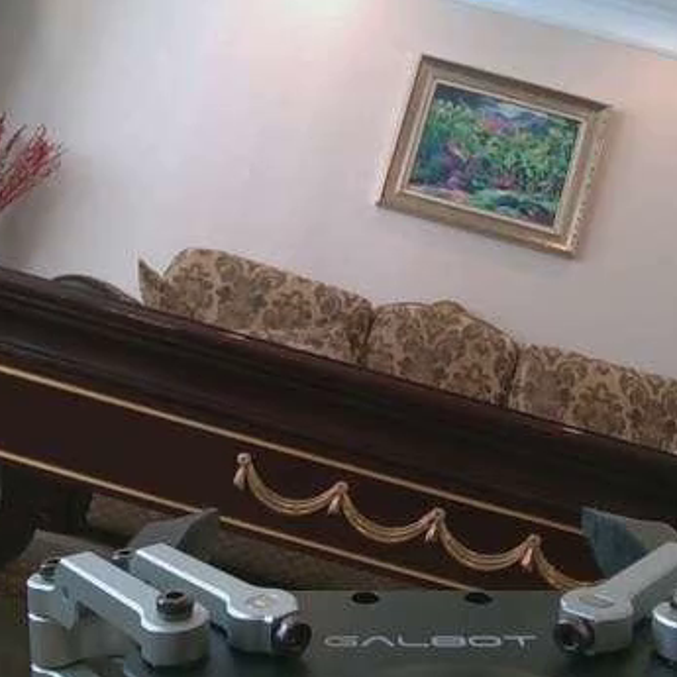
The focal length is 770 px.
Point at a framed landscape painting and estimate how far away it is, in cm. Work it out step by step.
Pixel: (495, 156)
Edge pixels: (400, 129), (592, 181)
Size in the image = √((592 − 400)² + (181 − 129)²) = 199 px
True size ≈ 78.1 cm
Distance = focal length × true size ÷ size in the image = 770 × 78.1 ÷ 199 = 302.2 cm
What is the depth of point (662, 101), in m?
3.061
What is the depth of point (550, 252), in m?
2.987
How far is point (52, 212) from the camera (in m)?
3.019
